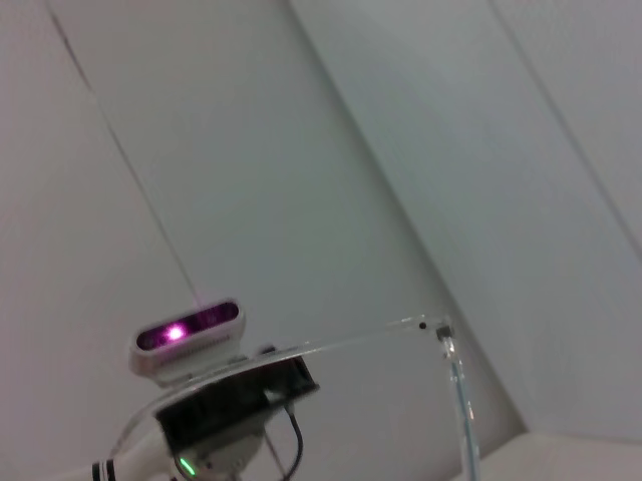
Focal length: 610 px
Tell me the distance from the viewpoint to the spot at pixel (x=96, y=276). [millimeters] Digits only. 869
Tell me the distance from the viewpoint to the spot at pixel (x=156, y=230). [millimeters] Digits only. 906
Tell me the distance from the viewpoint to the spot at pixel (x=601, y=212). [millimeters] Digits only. 637
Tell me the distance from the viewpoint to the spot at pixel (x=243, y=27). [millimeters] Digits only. 1013
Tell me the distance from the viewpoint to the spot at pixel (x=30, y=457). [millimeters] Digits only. 795
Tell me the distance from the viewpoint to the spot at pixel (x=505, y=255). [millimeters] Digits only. 822
